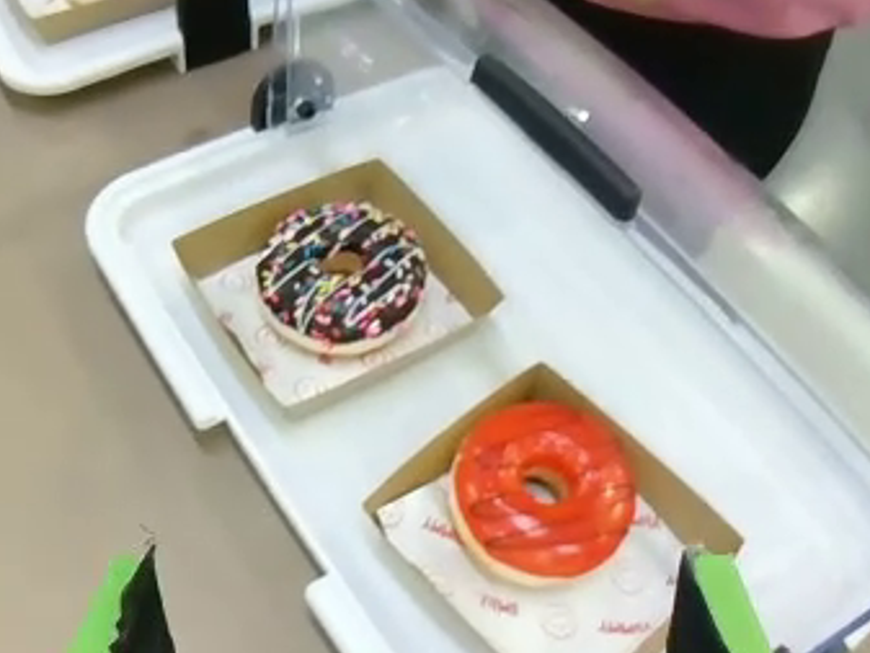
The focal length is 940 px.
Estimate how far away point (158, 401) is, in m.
0.492
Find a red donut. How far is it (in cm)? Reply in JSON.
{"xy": [548, 450], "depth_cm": 45.1}
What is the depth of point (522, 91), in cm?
35.9
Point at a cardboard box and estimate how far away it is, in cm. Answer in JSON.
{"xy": [233, 238], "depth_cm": 53.1}
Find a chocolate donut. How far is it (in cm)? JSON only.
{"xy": [342, 269], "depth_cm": 51.5}
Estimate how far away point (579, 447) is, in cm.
44.9
